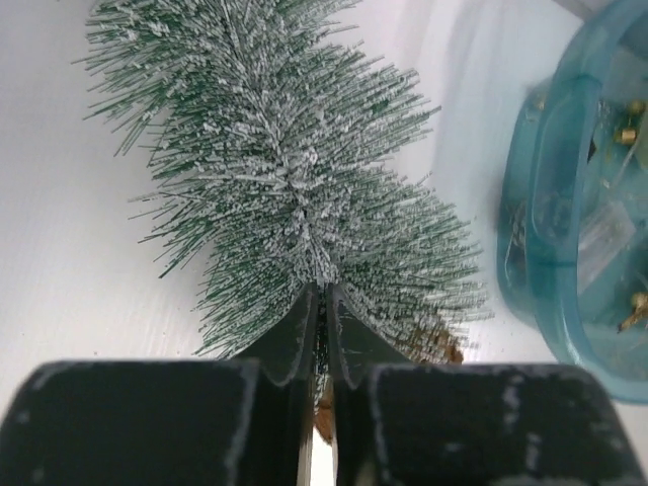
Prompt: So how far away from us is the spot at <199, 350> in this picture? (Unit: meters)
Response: 0.236 meters or so.

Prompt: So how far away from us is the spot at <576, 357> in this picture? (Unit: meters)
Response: 0.215 meters or so.

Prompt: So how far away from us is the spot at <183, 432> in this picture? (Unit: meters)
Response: 0.030 meters or so.

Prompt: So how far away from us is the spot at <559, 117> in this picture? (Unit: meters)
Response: 0.214 meters or so.

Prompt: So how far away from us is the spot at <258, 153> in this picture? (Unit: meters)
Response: 0.178 meters or so.

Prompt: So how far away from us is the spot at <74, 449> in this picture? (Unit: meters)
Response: 0.029 meters or so.

